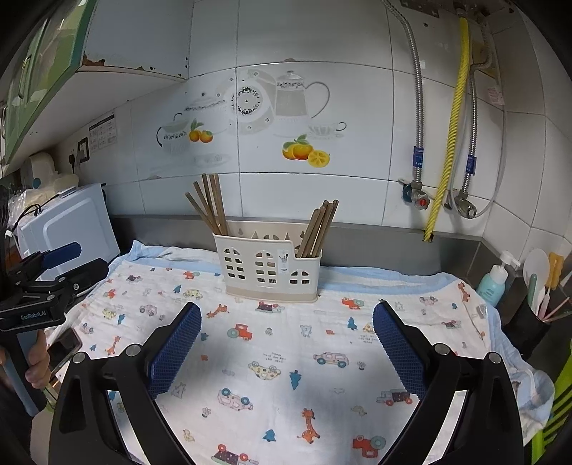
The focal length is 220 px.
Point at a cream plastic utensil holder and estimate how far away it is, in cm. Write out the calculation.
Pixel: (261, 267)
Endpoints: (219, 259), (319, 263)
Span in pixels = √((319 − 219)² + (263 − 259)²) = 100 px
Physical span ≈ 18.8 cm
Depth = focal length × physical span / span in pixels = 220 × 18.8 / 100 = 41.4 cm
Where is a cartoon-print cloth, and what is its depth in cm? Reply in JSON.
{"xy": [275, 383], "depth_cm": 27.4}
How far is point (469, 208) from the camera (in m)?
0.335
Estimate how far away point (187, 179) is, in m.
0.503
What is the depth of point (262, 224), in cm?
42.2
